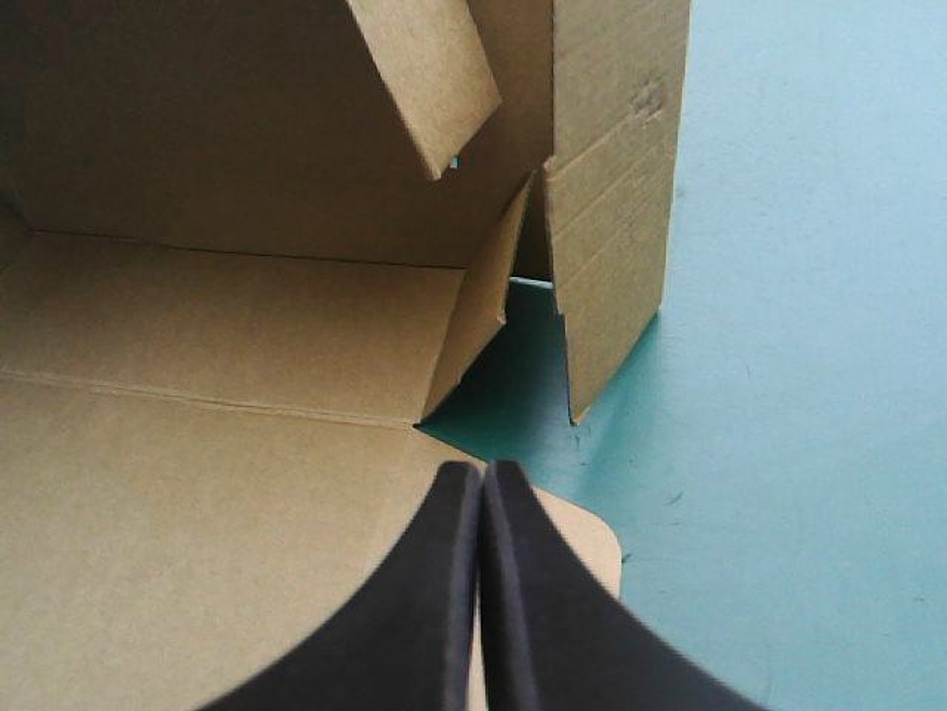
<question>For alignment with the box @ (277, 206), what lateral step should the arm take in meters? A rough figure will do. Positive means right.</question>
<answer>-0.11</answer>
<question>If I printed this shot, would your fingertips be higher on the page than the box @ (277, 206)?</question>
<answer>no</answer>
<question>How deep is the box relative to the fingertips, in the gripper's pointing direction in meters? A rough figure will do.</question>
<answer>0.28</answer>
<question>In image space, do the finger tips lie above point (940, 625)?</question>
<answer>yes</answer>
